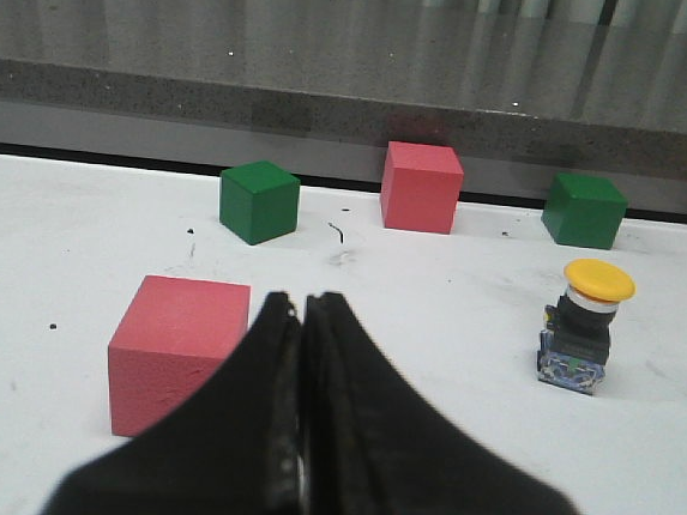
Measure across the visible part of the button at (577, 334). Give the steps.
Real size: about 8.1 cm
Opposite edges: (558, 386), (604, 262)
Size in the image = sqrt((604 - 558)^2 + (386 - 262)^2) = 132 px
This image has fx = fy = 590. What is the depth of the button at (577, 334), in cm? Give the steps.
Distance from the camera = focal length * real size / size in the image = 590 * 8.1 / 132 = 36.2 cm
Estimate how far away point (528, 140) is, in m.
0.557
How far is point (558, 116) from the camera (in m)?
0.553
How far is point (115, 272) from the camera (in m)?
0.429
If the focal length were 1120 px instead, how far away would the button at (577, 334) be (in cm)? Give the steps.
Distance from the camera = focal length * real size / size in the image = 1120 * 8.1 / 132 = 68.7 cm
